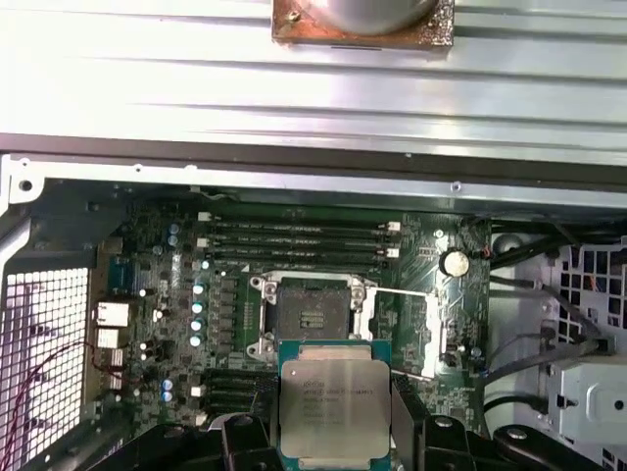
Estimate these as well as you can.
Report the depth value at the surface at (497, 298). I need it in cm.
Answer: 32.9
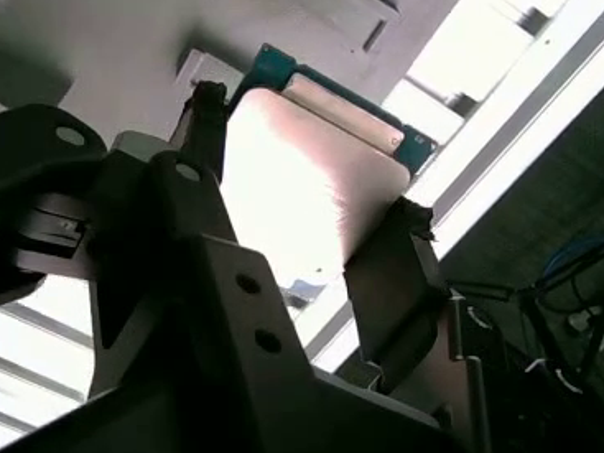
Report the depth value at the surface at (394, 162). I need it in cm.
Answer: 14.3
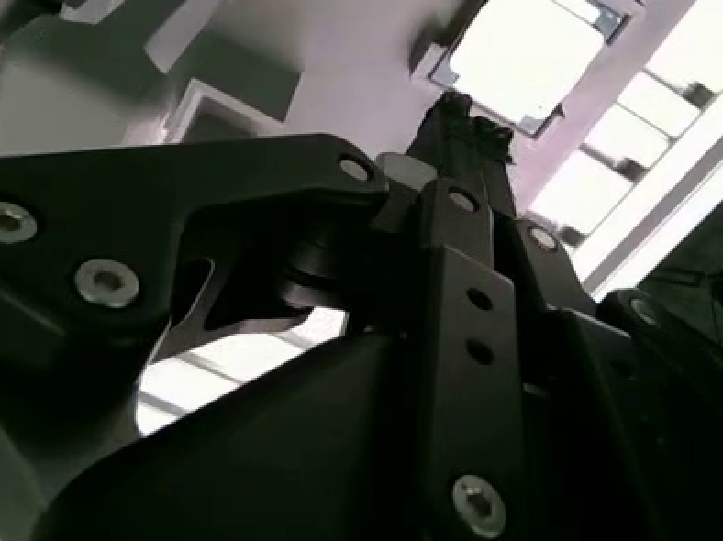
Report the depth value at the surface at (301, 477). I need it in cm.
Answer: 6.9
